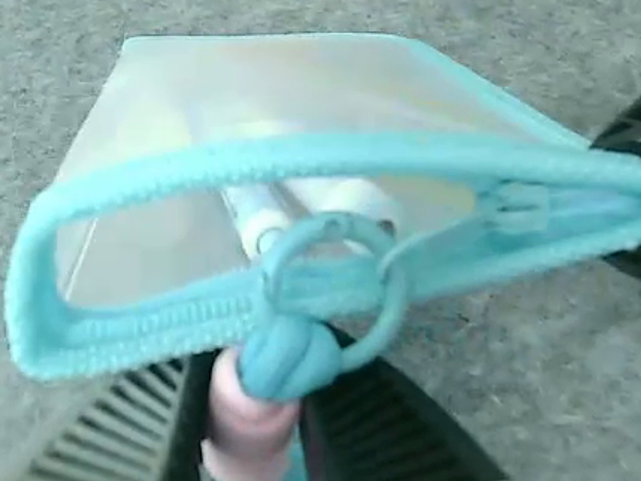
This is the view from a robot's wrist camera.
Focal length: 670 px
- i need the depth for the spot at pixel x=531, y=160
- 0.101 meters
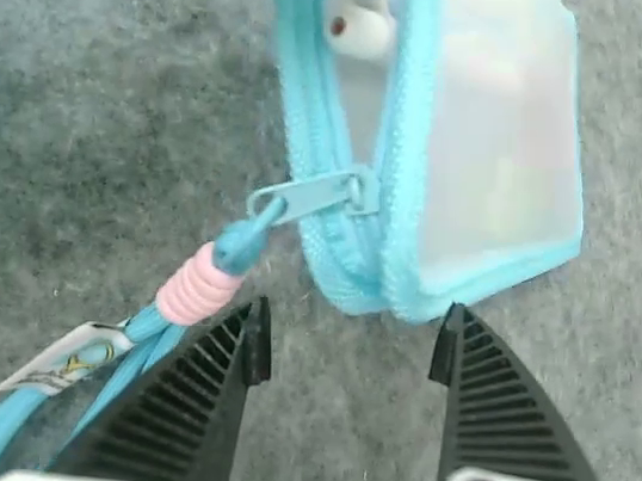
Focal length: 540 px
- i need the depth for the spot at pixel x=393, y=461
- 0.220 meters
